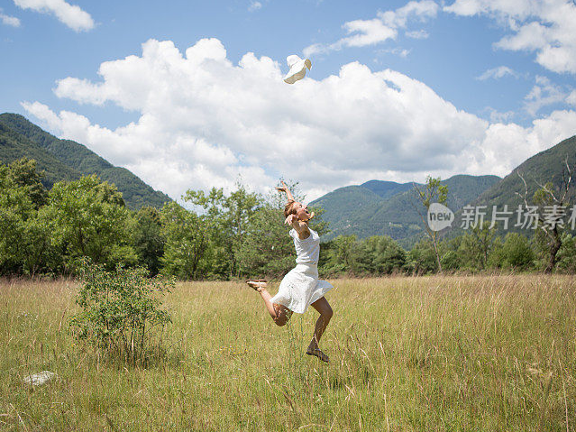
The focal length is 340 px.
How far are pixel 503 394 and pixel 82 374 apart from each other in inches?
172

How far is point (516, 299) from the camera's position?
6446 mm

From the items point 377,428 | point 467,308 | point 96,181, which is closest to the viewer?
point 377,428

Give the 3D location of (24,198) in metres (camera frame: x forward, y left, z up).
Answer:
(26.99, 22.27, 1.42)

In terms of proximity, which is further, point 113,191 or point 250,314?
point 113,191

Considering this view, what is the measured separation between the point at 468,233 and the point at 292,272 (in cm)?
8504

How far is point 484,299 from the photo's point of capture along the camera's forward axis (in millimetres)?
6253

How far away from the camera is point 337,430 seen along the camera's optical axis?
259 centimetres

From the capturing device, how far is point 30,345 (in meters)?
4.54

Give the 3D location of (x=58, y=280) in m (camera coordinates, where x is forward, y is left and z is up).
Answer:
(12.78, 9.16, -2.60)

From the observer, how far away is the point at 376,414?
300 cm

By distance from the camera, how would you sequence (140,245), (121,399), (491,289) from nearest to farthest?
1. (121,399)
2. (491,289)
3. (140,245)

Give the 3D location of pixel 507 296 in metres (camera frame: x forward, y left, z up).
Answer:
(6.70, -4.16, -1.54)

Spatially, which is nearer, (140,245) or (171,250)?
(171,250)

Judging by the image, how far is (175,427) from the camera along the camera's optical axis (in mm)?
2700

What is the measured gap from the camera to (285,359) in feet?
14.3

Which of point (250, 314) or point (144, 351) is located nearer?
point (144, 351)

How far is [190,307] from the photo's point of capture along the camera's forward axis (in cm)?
750

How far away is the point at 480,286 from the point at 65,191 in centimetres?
3103

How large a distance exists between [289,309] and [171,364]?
1.79 meters

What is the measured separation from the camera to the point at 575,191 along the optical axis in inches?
827

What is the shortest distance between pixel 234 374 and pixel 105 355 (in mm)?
1772

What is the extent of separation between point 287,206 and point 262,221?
16.8m
